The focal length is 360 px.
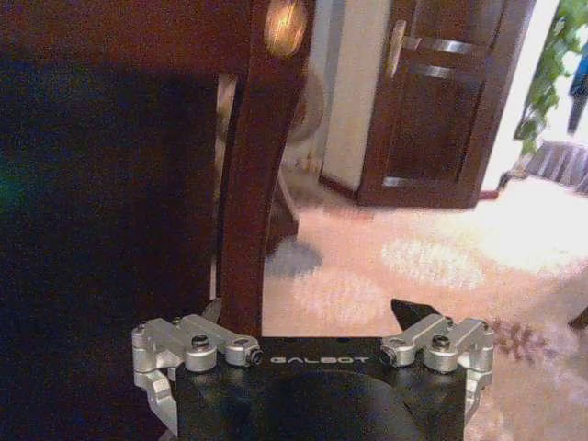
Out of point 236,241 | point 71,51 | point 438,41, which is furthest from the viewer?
point 438,41

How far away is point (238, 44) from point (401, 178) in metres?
1.860

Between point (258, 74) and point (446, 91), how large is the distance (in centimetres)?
188.7

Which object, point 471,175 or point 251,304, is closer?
point 251,304

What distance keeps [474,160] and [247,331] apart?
2054 mm

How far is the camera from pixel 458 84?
194.4cm

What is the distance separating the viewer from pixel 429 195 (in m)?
2.155

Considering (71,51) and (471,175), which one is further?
(471,175)

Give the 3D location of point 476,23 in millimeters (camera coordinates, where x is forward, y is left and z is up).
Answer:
(1852, -969, 1038)

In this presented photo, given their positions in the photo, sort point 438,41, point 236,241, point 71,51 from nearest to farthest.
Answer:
point 71,51
point 236,241
point 438,41

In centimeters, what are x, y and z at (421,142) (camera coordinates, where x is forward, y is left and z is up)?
(202.7, -74.2, 45.2)

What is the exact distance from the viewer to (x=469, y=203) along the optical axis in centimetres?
225.8

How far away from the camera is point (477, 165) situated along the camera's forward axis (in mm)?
2169

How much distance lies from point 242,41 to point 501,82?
213.0 cm

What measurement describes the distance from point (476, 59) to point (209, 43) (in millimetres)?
2031

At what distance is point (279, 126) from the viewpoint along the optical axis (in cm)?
42.6

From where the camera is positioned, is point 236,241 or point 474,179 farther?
point 474,179

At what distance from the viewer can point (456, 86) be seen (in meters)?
1.948

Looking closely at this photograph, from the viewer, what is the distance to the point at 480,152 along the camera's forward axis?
213.5cm

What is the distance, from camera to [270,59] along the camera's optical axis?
0.373m

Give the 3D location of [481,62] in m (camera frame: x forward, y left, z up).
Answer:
(1.926, -1.037, 0.870)

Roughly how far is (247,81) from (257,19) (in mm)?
59

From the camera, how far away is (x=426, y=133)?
2.014 m
